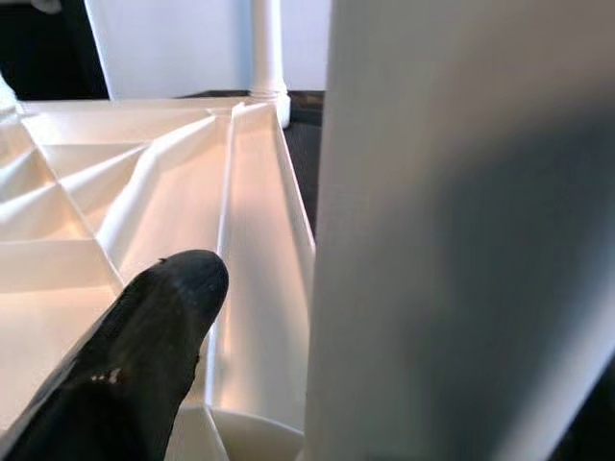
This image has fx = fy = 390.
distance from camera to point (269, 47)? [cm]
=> 43.1
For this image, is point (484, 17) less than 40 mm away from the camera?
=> no
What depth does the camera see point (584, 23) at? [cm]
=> 6.6
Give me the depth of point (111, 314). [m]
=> 0.068
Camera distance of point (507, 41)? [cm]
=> 7.6
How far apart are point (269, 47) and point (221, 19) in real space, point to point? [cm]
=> 19.9
